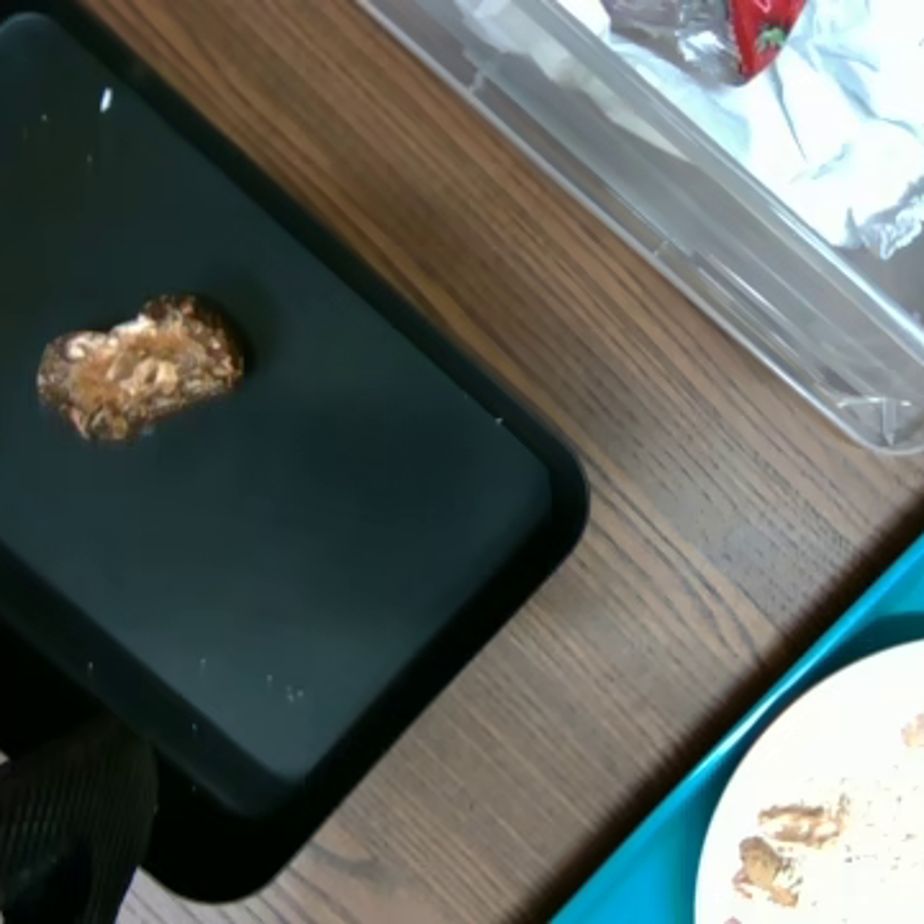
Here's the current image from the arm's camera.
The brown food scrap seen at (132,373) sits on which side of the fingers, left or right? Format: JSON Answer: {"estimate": "left"}
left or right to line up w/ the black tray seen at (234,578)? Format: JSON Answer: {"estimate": "left"}
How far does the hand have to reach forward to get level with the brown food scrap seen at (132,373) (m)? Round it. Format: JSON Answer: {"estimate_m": 0.19}
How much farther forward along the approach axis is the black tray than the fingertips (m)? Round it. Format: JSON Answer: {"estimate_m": 0.18}
